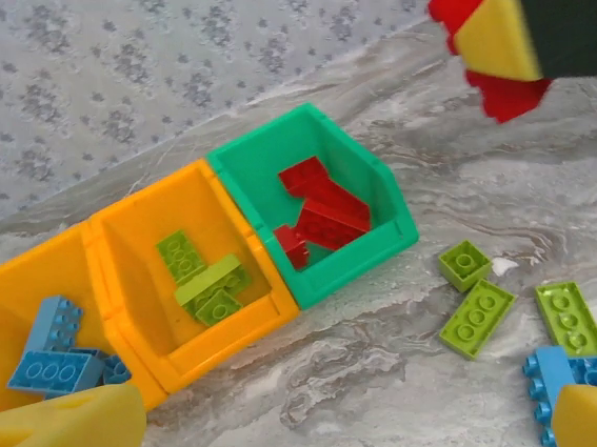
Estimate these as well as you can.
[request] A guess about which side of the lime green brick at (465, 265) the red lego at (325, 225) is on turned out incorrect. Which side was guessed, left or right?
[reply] right
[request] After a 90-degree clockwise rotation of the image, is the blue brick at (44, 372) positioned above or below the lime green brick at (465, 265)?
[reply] above
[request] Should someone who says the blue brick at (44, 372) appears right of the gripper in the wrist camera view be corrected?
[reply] yes
